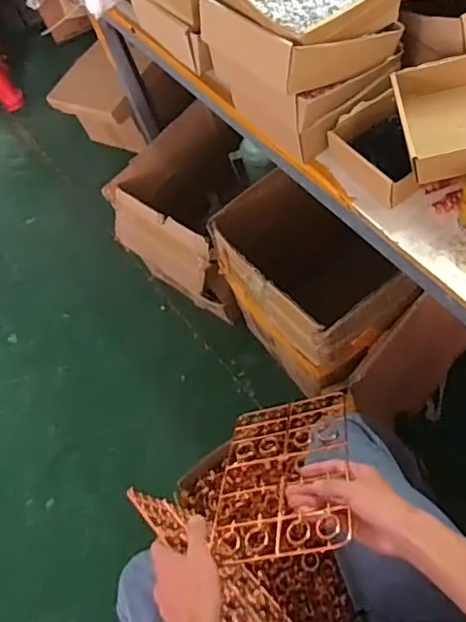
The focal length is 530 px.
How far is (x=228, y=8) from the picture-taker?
2.069 ft

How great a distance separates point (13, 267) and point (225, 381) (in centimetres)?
75.1

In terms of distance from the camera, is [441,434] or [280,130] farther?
[441,434]

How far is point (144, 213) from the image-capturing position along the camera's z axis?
1200 millimetres

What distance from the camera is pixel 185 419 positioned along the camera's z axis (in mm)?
1301

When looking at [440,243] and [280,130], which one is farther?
[280,130]

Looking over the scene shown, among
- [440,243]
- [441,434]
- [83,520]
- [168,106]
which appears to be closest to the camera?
[440,243]

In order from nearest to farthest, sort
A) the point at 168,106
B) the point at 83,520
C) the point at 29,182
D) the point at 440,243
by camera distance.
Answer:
the point at 440,243
the point at 83,520
the point at 168,106
the point at 29,182

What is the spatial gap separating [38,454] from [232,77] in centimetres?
97.8

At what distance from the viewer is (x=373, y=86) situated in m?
0.692

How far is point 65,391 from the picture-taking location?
1.404m

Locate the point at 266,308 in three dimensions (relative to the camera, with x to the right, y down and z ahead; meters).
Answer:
(0.064, -0.012, 1.008)

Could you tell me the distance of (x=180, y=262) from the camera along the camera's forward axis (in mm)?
1219

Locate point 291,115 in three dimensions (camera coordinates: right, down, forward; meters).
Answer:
(0.078, -0.263, 0.680)

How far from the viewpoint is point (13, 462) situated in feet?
4.410

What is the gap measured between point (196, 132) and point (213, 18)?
24.16 inches

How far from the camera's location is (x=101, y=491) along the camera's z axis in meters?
1.279

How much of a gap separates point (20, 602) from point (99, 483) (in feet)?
0.777

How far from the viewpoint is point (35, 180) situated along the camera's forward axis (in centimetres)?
175.4

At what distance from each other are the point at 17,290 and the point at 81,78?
0.648 meters

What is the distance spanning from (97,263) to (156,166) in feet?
1.398

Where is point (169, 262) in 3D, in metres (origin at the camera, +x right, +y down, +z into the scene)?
(-0.145, -0.120, 1.255)

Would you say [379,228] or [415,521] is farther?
[379,228]
